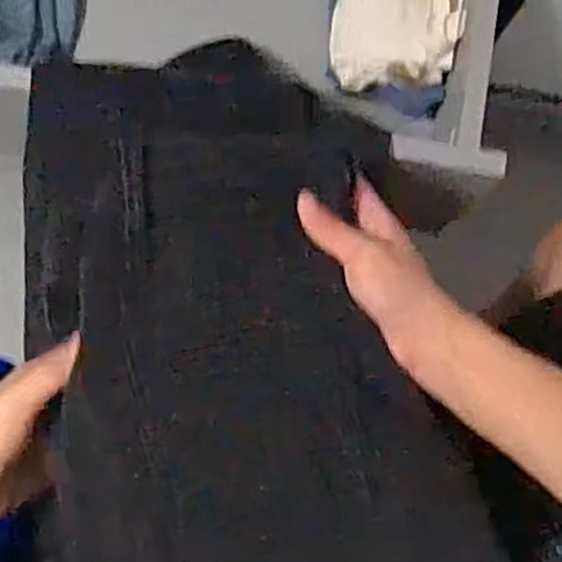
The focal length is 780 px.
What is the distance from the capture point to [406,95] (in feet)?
2.419

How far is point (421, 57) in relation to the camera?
71.4 cm

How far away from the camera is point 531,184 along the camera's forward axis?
3.805 ft

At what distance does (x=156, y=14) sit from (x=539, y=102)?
596 mm

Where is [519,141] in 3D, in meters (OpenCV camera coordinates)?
(0.344, -0.203, 1.147)

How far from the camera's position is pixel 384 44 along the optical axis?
2.373 ft

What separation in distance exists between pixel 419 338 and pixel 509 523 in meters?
0.111

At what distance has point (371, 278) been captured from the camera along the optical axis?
473 millimetres

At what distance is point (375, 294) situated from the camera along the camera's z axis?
0.473 m

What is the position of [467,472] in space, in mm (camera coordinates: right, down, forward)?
(106, 110, 462)

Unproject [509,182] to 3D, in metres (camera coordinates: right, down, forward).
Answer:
(0.337, -0.148, 1.175)

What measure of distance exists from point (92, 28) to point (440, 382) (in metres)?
0.522

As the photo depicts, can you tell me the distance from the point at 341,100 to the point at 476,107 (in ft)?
0.505

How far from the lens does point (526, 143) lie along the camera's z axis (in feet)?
3.752

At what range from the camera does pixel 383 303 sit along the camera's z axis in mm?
472

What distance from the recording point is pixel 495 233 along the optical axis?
46.98 inches
